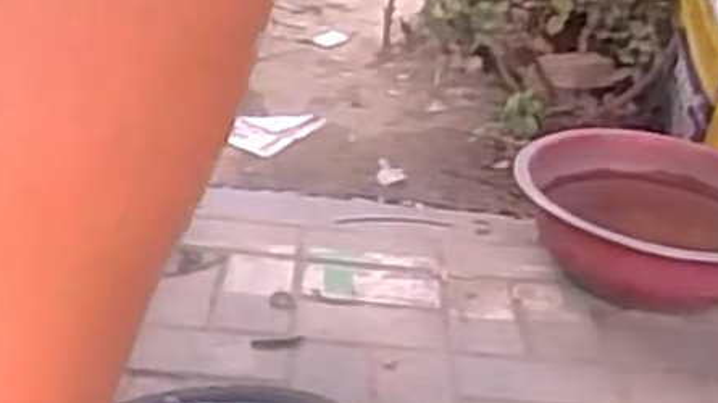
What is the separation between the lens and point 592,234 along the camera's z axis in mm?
1578

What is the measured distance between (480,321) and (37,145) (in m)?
1.343

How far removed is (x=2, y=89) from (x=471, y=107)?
6.619 ft

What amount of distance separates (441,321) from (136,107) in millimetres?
1304

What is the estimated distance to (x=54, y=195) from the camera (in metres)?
0.203

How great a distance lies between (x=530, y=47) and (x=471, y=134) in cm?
37.0

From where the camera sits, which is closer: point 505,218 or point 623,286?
point 623,286

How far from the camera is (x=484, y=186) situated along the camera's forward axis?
1957mm

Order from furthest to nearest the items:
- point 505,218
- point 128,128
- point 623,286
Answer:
point 505,218, point 623,286, point 128,128

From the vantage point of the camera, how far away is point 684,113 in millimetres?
1866

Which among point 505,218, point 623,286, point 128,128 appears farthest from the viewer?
point 505,218

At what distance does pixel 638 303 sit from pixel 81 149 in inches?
56.27

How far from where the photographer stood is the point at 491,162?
6.703 ft

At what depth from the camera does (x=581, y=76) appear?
7.637 ft

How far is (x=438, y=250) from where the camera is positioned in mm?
1638

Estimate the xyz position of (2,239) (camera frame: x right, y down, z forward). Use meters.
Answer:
(-0.063, 0.007, 0.204)

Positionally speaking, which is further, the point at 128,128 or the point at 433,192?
the point at 433,192

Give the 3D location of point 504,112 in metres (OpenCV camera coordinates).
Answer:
(0.273, -0.167, 2.176)

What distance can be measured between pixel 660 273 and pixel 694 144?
385 millimetres

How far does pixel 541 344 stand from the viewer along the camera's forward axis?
1478 millimetres

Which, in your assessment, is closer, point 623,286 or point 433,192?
point 623,286

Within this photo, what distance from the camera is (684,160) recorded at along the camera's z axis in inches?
69.85

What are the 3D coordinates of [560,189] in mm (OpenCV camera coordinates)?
(294, -17, 1683)
